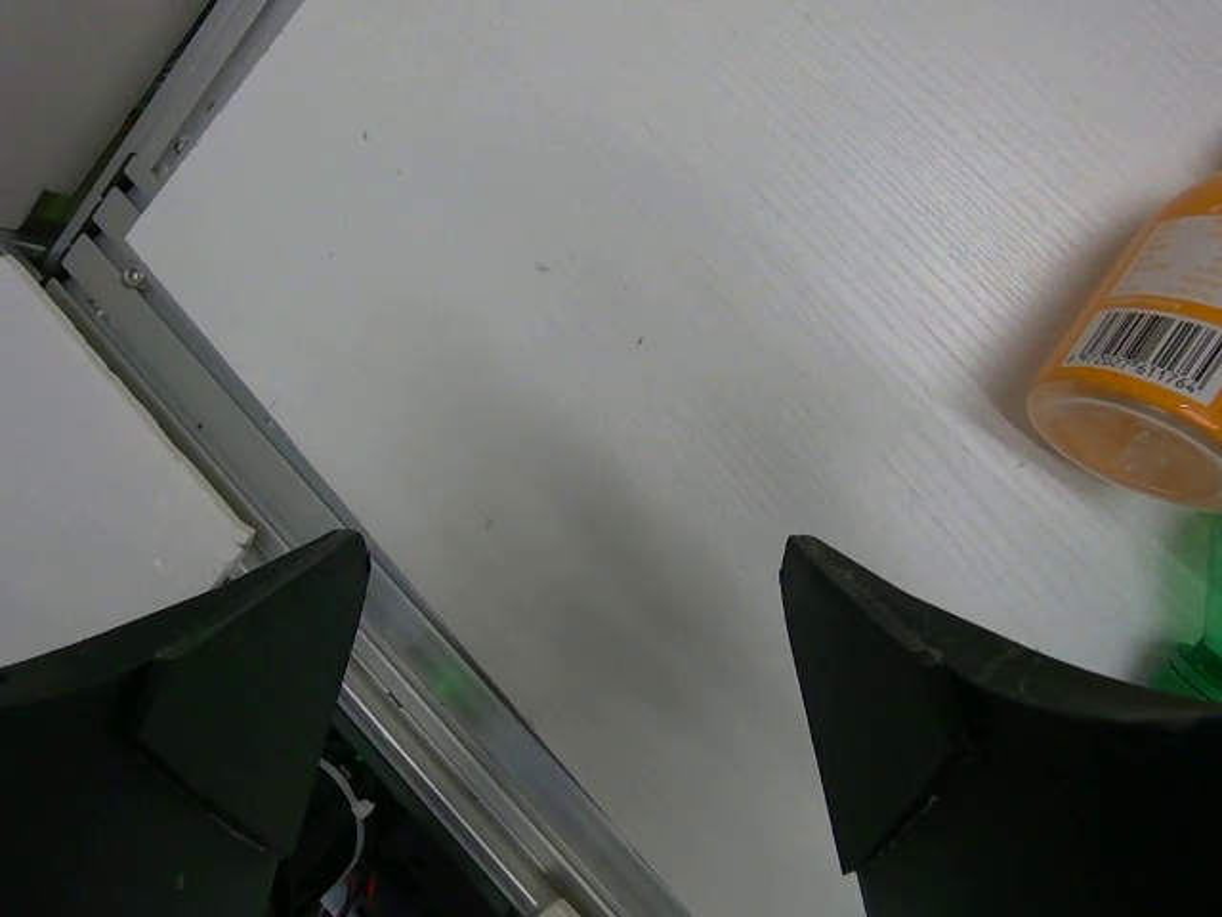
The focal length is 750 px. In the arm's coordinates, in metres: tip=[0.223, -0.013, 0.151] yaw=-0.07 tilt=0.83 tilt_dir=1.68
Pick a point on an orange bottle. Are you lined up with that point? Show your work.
Orange bottle: at (1127, 402)
Where the gripper would land if it went straight down: (659, 481)
Offset right in the image ~ 0.130 m
Offset up in the image ~ 0.030 m
Image right, in the arm's axes = (cos(yaw), sin(yaw)) = (cos(-0.07), sin(-0.07)) = (0.998, -0.070)
Image up, in the arm's axes = (-sin(yaw), cos(yaw)) = (0.070, 0.998)
Move = offset right * image right + offset up * image up = 0.130 * (0.998, -0.070) + 0.030 * (0.070, 0.998) = (0.132, 0.021) m
Goal = tip + move = (0.223, -0.013) + (0.132, 0.021) = (0.355, 0.008) m
Distance to move = sqrt(0.132**2 + 0.021**2) = 0.134 m
Lined up (within 0.02 m)? 0.134 >= 0.02, so no
